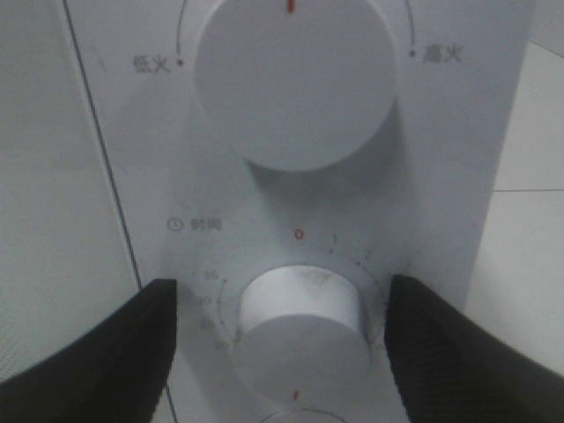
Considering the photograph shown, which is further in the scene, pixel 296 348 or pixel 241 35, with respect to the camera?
pixel 296 348

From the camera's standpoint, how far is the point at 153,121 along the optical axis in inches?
3.99

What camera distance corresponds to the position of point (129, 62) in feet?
0.311

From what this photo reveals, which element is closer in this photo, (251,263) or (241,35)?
(241,35)

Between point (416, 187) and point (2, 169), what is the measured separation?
102mm

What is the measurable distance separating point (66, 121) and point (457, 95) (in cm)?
8.8

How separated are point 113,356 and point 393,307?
70mm

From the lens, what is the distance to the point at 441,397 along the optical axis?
0.088 meters

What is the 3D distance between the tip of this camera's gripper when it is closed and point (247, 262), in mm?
16

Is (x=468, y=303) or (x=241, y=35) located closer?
(x=241, y=35)

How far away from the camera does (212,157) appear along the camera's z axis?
0.105 m

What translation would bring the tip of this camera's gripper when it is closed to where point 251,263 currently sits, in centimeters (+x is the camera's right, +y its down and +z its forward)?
(-0.9, -1.2, 0.0)

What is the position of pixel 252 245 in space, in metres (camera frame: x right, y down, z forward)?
(-0.008, 0.014, 0.118)

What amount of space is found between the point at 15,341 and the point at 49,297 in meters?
0.026

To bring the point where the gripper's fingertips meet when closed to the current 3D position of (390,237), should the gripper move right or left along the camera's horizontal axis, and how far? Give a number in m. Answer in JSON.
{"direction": "right", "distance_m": 0.028}

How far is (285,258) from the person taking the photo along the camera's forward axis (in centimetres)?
11.9

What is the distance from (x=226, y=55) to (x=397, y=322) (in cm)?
7.7

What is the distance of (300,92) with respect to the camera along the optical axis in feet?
0.259

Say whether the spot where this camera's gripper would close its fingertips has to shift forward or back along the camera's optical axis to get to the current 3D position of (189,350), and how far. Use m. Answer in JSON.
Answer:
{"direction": "forward", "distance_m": 0.020}

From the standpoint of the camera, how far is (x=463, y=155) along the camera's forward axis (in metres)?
0.102

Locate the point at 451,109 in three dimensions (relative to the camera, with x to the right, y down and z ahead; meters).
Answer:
(0.037, -0.019, 0.097)

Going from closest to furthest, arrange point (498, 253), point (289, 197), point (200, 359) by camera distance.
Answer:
point (289, 197)
point (200, 359)
point (498, 253)

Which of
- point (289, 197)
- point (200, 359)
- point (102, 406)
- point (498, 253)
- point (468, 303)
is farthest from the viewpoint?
point (498, 253)

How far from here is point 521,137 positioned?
48.9cm

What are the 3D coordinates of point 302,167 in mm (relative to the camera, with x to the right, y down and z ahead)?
(4, -5, 87)

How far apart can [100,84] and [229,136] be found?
0.035 m

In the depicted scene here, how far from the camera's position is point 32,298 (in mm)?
133
